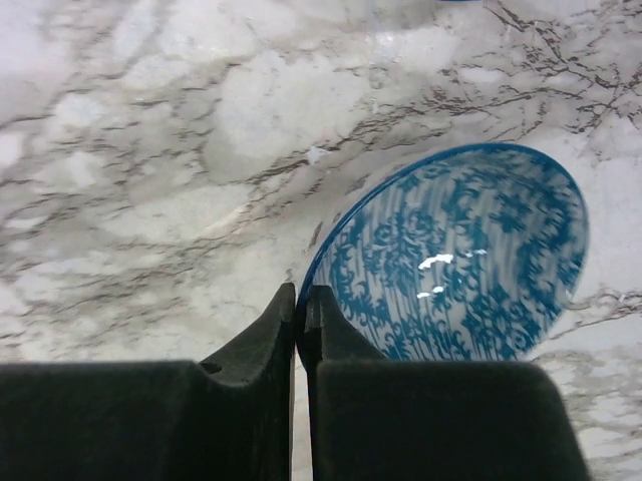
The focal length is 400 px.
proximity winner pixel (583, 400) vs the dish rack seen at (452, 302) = Not visible.
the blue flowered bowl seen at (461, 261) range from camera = 185 mm.
